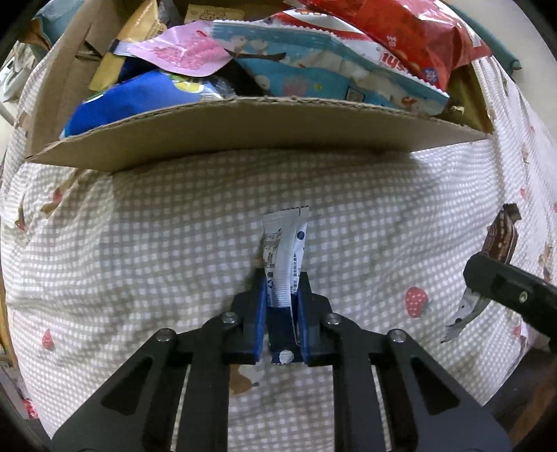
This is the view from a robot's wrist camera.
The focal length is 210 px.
distance camera the point at (x=347, y=265)
Use millimeters.
about 112 mm
Is it more than 70 mm from the camera to the point at (x=362, y=255)?
yep
What's the depth to the point at (x=108, y=317) in millimeters?
about 89 mm
Let me check the distance from the point at (x=347, y=265) to the point at (x=362, y=255). Use millimeters.
about 11 mm
How far into the scene is the point at (x=204, y=244), counting from the camera in millimeters?
about 110 mm
Under 70 mm from the camera, the point at (x=160, y=317)?
nope
Guess how far the point at (x=399, y=291) is from the lens. Use millimeters.
about 112 mm
Where along the depth axis is the point at (x=347, y=303), counting from the camera in millimeters?
about 107 mm
